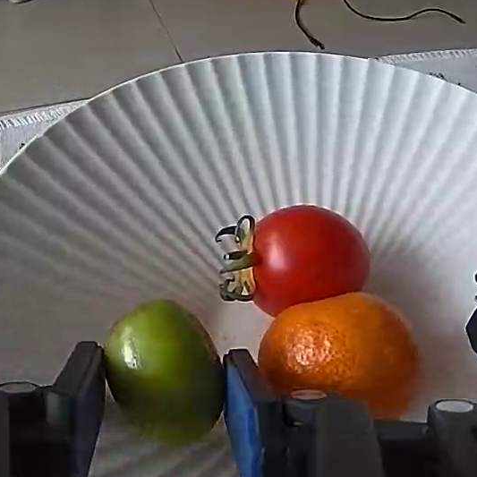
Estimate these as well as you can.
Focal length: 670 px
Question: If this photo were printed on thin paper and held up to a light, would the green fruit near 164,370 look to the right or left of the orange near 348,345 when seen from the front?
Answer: Left

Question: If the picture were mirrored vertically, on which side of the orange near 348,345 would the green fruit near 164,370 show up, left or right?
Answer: Left

